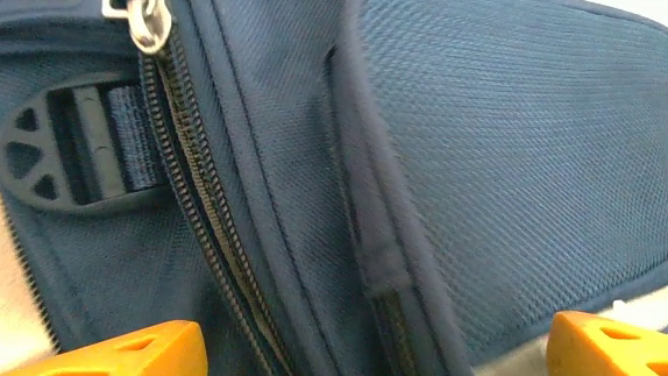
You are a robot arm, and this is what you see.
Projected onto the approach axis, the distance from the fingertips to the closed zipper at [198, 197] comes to 1.9 centimeters.
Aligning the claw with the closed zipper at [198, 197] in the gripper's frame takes 4.0 centimeters to the left and 2.3 centimeters up.
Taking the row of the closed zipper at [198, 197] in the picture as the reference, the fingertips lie below it.
